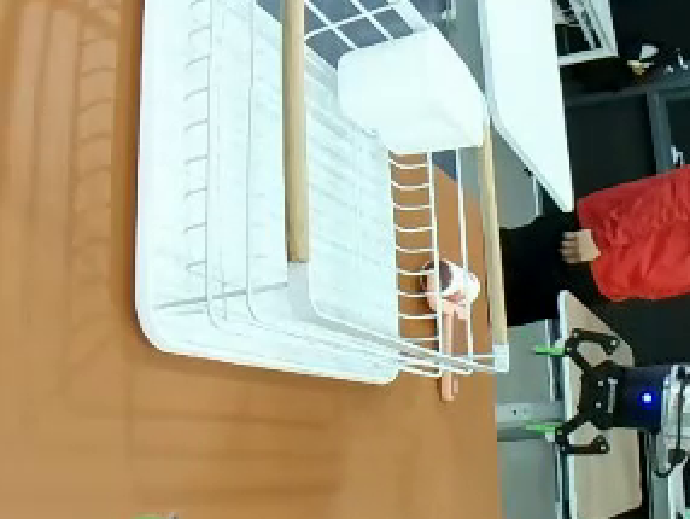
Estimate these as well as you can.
depth order the point at 667,119 vs the point at 394,488 - farther:
point at 667,119
dist the point at 667,119 to the point at 618,399 (cm):
267.0
the point at 527,413 distance from viewpoint (cm):
187.7
the point at 158,423 distance to camera (cm):
56.8
the point at 688,39 distance to camera (cm):
335.5
depth at the point at 618,399 (cm):
96.9
the point at 423,165 observed depth (cm):
109.6
